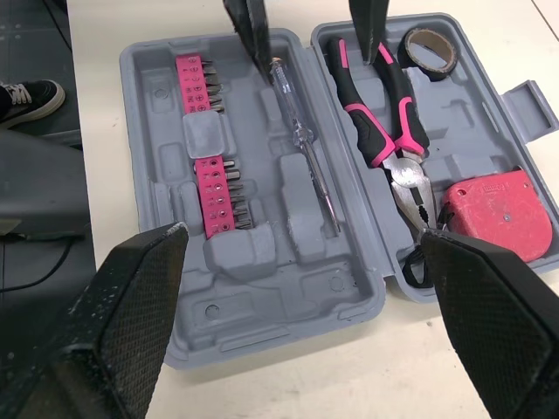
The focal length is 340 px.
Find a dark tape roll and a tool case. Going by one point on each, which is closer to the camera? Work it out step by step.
Dark tape roll: at (431, 39), depth: about 25.5 cm
Tool case: at (282, 281), depth: about 18.5 cm
Compare the depths: 18.5 < 25.5
Answer: tool case
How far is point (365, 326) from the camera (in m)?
0.19
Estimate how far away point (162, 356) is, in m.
0.08
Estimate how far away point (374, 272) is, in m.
0.18
